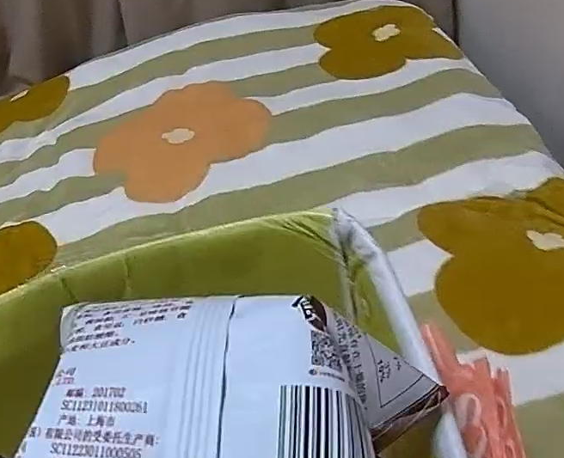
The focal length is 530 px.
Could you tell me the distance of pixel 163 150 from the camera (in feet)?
2.619

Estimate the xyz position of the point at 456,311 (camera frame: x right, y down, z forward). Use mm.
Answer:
(163, 69, 465)

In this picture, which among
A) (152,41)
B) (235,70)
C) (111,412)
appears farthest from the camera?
(152,41)

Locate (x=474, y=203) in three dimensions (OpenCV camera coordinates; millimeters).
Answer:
(222, -36, 583)

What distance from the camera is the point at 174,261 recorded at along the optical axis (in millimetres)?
218

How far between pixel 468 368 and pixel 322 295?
0.107 metres

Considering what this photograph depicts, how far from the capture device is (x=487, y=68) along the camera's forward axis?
3.566 ft

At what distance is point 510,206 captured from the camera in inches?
22.31

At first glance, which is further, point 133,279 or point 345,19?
point 345,19

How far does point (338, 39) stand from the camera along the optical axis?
0.938 metres

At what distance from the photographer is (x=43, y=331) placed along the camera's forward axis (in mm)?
219

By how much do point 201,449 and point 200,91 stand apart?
85.9cm

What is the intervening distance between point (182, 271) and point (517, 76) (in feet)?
3.175

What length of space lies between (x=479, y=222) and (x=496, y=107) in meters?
0.254

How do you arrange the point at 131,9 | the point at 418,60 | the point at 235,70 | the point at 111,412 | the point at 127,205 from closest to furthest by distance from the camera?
the point at 111,412
the point at 127,205
the point at 418,60
the point at 235,70
the point at 131,9

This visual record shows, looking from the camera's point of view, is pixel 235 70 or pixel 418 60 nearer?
pixel 418 60

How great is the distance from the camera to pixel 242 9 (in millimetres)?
1206

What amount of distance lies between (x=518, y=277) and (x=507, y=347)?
3.21 inches

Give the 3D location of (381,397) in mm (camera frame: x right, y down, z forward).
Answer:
(28, 44, 137)

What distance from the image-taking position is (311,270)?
0.218 meters

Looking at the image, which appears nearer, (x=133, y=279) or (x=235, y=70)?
(x=133, y=279)

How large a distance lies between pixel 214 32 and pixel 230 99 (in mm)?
244

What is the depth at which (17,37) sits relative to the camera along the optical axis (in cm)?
110.2
